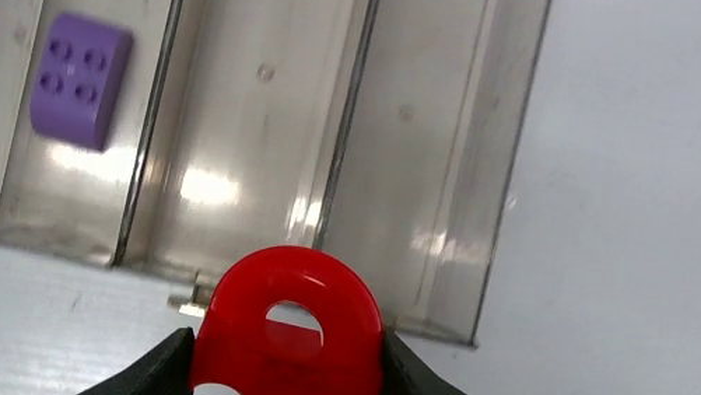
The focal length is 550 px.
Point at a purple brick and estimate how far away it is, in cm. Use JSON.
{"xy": [79, 76], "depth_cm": 25.3}
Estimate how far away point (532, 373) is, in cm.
31.0
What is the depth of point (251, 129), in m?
0.284
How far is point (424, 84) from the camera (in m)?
0.293
